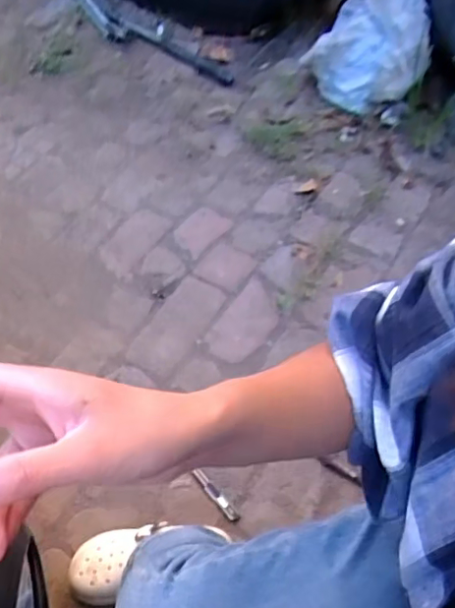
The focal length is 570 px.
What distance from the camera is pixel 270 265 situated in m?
1.248

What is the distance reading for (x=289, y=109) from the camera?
5.020 feet

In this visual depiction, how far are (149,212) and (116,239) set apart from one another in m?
0.101

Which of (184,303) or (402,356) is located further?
(184,303)

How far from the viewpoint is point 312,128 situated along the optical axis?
1.501m

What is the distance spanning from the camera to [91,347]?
1.152 meters

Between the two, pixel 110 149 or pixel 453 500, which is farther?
pixel 110 149

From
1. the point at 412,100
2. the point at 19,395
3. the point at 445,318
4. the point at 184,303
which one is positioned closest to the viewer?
the point at 19,395

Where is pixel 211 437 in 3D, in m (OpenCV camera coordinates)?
(-0.009, 0.073, 0.305)

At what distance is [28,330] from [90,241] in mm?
254

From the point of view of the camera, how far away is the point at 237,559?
1.538 feet

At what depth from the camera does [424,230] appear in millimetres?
1274

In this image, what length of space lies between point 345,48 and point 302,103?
16.6 centimetres

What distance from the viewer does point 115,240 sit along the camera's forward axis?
1312mm

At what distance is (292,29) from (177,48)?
13.69 inches

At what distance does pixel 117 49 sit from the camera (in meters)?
1.808

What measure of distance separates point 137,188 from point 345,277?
1.841ft

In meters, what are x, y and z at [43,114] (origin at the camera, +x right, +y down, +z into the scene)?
(-0.497, -0.508, 1.594)

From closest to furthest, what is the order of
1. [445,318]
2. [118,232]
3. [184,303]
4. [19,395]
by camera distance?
[19,395]
[445,318]
[184,303]
[118,232]

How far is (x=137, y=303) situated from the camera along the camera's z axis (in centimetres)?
121.5

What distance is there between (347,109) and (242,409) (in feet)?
4.369

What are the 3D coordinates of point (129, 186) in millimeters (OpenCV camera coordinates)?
(-241, -285, 1426)
